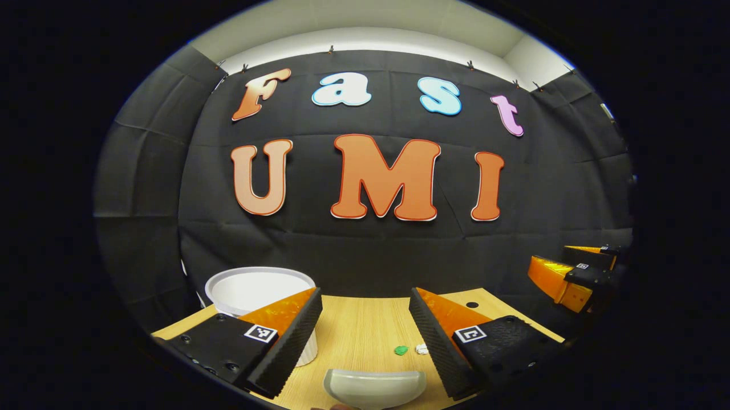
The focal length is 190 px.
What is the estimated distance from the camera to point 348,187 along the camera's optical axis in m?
0.578

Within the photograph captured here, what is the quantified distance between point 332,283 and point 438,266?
0.391m

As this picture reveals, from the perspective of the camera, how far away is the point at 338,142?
570mm

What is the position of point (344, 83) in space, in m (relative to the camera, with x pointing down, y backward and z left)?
(-0.568, -0.560, 0.082)

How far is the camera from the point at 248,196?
593mm

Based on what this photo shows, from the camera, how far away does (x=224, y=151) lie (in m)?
0.589

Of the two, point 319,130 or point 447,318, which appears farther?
point 319,130

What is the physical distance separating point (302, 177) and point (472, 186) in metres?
0.598

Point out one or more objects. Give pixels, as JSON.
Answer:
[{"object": "desk", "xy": [359, 332]}, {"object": "dustpan", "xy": [373, 387]}]

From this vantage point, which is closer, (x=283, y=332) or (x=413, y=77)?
(x=283, y=332)

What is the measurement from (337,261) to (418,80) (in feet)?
2.868

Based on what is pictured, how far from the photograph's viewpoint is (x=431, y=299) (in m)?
0.116

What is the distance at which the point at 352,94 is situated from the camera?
0.561 m

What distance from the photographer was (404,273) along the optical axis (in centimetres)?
60.5

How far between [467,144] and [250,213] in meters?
0.872

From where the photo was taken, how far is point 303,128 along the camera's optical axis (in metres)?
0.573

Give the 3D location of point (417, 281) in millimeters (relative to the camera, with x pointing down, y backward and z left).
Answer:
(303, -603, -192)

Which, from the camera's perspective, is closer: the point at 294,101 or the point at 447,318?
the point at 447,318
